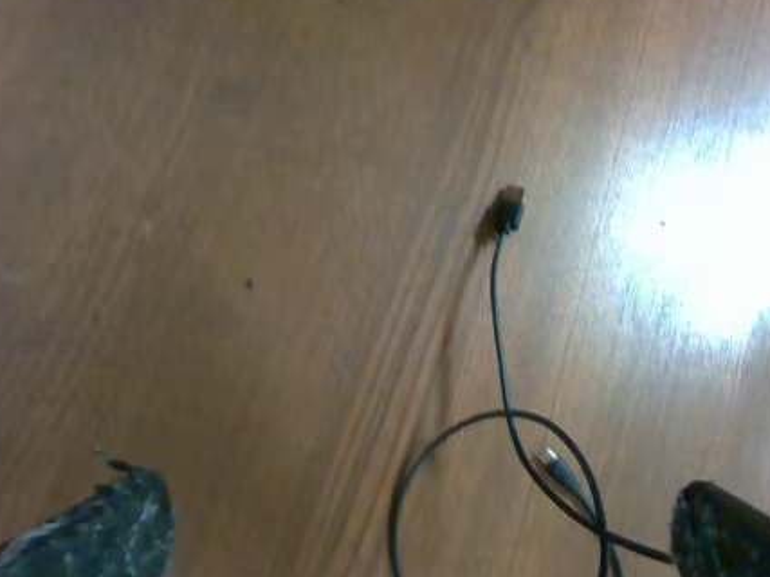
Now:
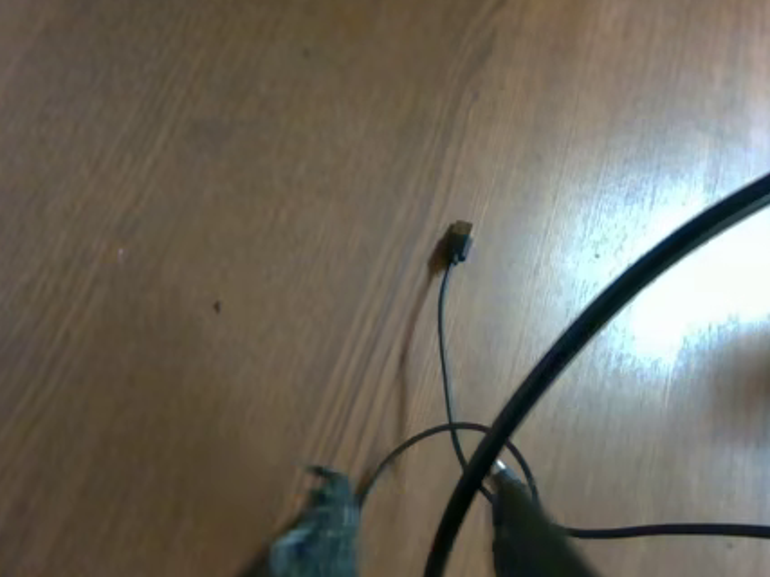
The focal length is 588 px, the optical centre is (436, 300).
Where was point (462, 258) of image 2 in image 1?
[514, 227]
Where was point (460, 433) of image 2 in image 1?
[510, 420]
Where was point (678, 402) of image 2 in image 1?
[751, 387]
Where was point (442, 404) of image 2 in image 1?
[492, 389]
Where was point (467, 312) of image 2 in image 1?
[518, 287]
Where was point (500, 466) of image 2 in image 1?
[551, 455]
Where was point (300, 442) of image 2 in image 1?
[338, 428]
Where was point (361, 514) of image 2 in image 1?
[403, 505]
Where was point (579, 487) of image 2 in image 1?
[638, 478]
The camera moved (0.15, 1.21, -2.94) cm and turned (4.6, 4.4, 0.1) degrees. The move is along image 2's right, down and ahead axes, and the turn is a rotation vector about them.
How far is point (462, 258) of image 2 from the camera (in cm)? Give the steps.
In image 1: (514, 227)
Lens distortion: small
Corrected for the turn = (514, 227) rotated by (-4.6, -4.4, -0.1) degrees = (468, 275)
Disparity in y = 275 − 258 = 17 px
Pixels from centre = 275 − 300 = -25 px
Depth = (focal length × move down − pixels from centre × move ahead) / disparity = (588 × 1.21 − (-25) × (-2.94)) / 17 = (711.48 − 73.5) / 17 = 637.98 / 17 = 37.5 cm
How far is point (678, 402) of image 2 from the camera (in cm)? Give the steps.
In image 1: (751, 387)
Lens distortion: small
Corrected for the turn = (751, 387) rotated by (-4.6, -4.4, -0.1) degrees = (699, 431)
Disparity in y = 431 − 402 = 29 px
Pixels from centre = 431 − 300 = 131 px
Depth = (focal length × move down − pixels from centre × move ahead) / disparity = (588 × 1.21 − 131 × (-2.94)) / 29 = (711.48 − (-385.14)) / 29 = 1096.62 / 29 = 37.8 cm
